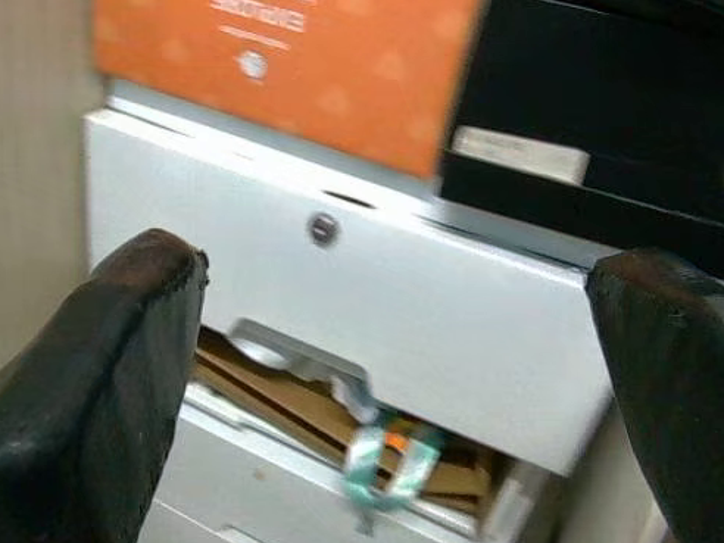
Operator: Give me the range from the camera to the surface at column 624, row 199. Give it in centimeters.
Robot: 31.5 cm.
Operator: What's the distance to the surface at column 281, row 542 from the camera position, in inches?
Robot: 23.5 in.
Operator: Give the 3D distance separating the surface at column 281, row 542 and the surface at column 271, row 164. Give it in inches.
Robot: 15.4 in.
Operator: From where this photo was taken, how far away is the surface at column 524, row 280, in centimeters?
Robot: 36.5 cm.
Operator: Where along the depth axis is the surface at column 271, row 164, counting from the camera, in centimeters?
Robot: 39.8 cm.
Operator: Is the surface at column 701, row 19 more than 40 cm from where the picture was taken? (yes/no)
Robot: No.
